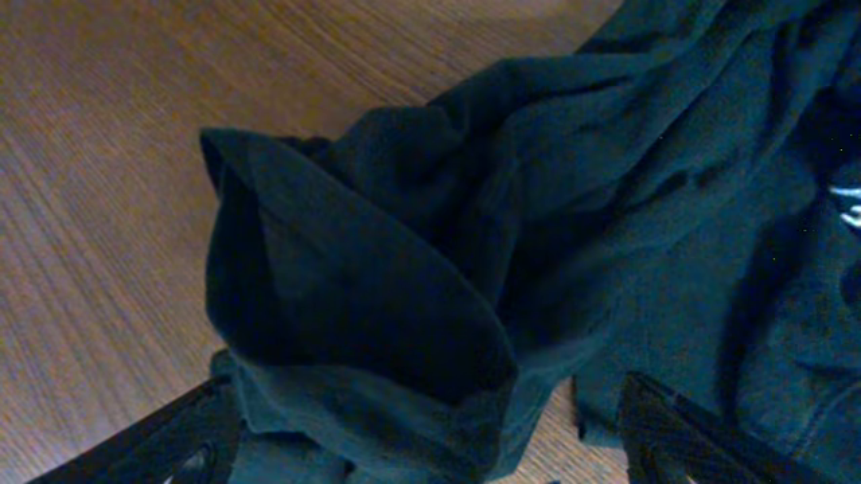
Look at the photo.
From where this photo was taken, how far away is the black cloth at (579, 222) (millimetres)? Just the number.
156

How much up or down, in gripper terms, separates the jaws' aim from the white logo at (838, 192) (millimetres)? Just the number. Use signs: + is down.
-21

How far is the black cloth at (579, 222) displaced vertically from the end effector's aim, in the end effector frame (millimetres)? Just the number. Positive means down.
-10

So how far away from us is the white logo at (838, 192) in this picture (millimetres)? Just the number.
152

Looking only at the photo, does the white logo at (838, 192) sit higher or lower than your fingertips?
Higher

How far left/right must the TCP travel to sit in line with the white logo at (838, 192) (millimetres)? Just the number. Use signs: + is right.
144

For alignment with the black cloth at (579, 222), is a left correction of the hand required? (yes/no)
No

